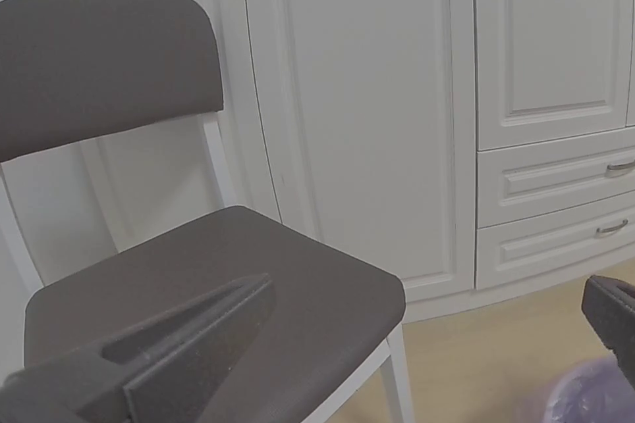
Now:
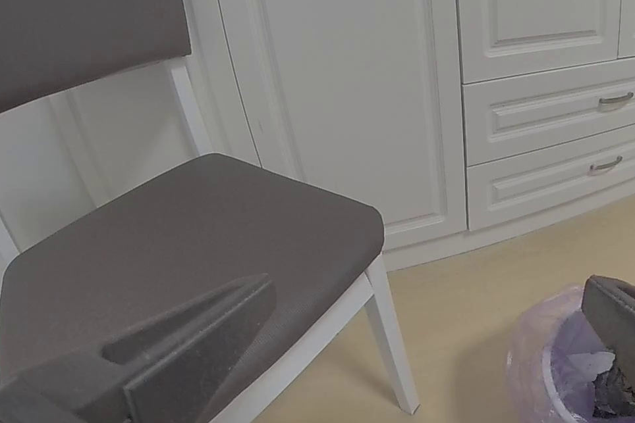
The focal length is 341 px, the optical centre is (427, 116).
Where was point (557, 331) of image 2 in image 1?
[559, 392]
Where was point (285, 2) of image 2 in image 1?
[315, 68]
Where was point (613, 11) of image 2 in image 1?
[622, 82]
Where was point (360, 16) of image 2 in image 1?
[385, 85]
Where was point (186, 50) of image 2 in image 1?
[218, 106]
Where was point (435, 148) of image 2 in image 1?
[448, 210]
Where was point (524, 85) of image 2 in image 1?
[535, 152]
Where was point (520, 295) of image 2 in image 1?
[523, 354]
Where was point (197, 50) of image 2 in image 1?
[229, 107]
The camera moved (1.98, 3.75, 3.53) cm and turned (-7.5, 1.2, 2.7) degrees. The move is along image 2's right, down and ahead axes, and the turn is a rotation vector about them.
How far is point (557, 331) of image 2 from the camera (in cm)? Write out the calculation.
In image 1: (559, 392)
Lens distortion: too large to triangulate
Depth by eye ~ 36.7 cm
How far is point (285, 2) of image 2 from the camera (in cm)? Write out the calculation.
In image 1: (315, 68)
Lens distortion: too large to triangulate
Depth by eye ~ 51.1 cm
